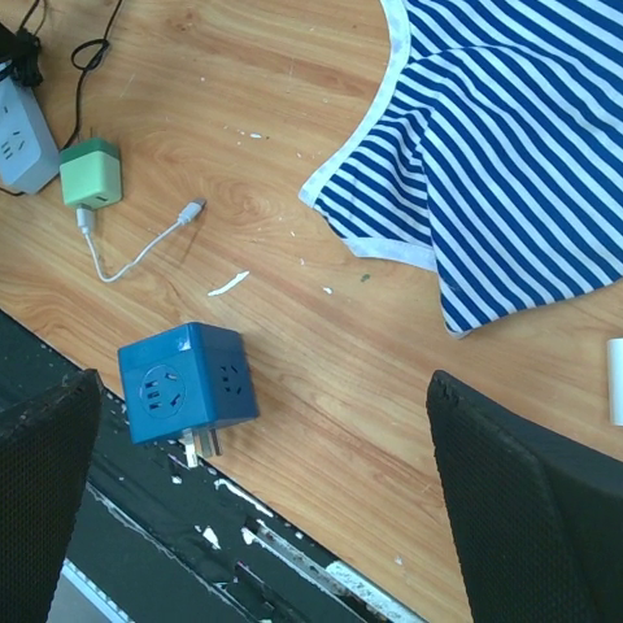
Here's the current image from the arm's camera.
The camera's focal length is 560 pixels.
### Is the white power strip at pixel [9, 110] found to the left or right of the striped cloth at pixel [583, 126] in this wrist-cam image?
Left

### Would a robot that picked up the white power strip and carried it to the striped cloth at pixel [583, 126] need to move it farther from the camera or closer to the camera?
Closer

